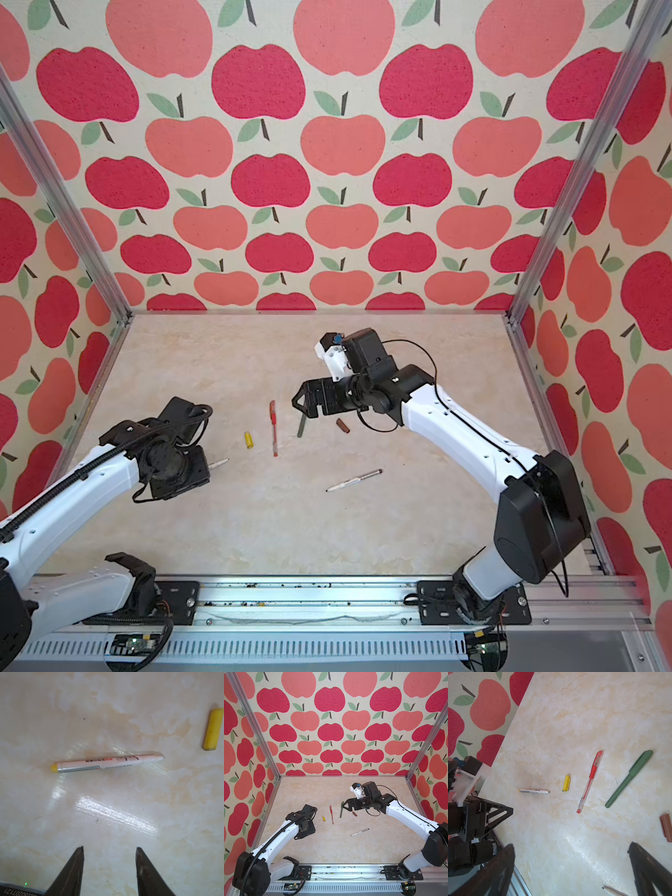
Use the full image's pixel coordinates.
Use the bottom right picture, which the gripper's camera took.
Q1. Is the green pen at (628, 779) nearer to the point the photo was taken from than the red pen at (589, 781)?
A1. Yes.

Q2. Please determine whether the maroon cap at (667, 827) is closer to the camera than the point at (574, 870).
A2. Yes.

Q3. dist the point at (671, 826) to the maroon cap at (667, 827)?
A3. 1.2 centimeters.

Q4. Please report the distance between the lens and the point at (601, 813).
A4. 27.3 centimeters.

